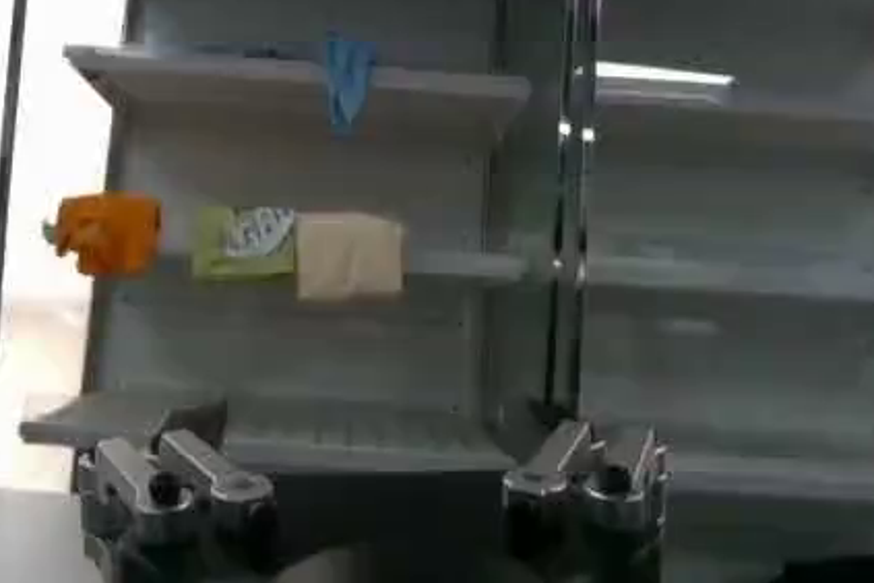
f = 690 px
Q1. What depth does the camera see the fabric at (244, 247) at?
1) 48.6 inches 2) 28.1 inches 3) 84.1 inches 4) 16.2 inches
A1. 1)

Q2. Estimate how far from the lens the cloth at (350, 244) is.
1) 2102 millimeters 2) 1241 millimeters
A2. 2)

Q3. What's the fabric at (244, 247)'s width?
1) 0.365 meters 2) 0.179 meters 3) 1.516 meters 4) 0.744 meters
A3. 2)

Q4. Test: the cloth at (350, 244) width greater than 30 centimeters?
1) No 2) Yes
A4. 1)

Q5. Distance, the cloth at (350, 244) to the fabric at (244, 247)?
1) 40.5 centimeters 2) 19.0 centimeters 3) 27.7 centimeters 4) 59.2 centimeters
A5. 2)

